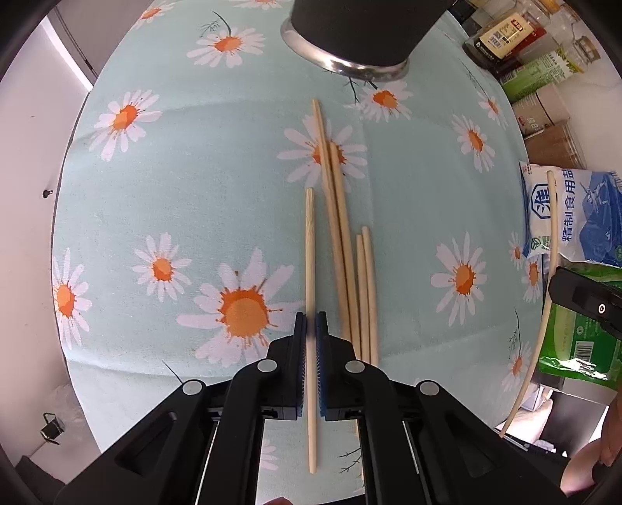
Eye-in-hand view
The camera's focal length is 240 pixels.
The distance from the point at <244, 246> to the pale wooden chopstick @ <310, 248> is 3.5 centimetres.
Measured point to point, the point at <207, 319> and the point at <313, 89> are 16.2 centimetres apart.
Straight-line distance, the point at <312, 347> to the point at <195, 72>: 20.2 centimetres.
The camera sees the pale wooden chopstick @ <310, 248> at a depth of 13.1 centimetres.
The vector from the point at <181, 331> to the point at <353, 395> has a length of 9.7 centimetres.
